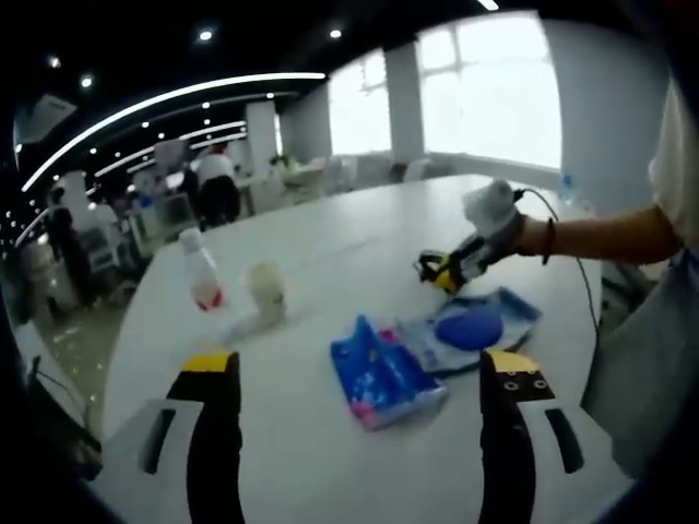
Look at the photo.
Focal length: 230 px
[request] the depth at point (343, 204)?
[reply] about 101.0 cm
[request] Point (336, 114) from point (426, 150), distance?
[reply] about 224.1 cm
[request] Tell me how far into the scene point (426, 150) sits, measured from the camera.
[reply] about 265.1 cm
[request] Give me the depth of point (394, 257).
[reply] about 52.3 cm
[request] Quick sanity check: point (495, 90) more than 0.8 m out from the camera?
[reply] yes
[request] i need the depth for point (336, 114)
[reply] about 386.0 cm
